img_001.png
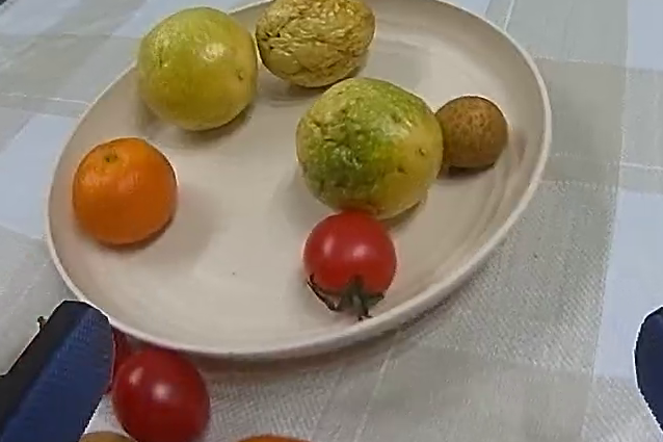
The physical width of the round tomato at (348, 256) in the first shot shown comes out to 3 cm.
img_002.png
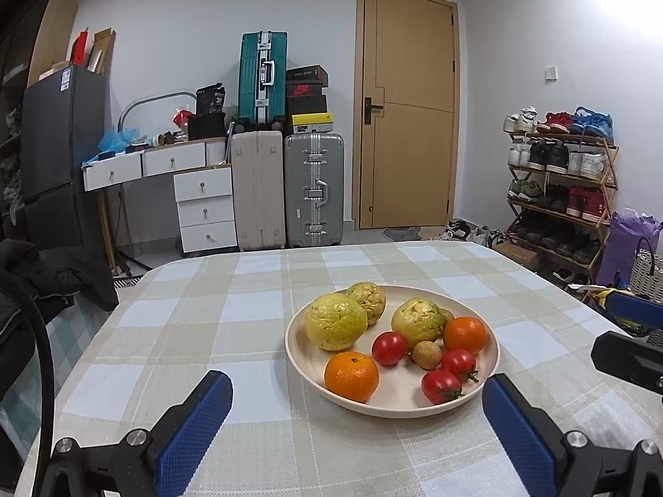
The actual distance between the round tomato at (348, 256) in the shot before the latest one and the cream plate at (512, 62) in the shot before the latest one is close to 12 cm.
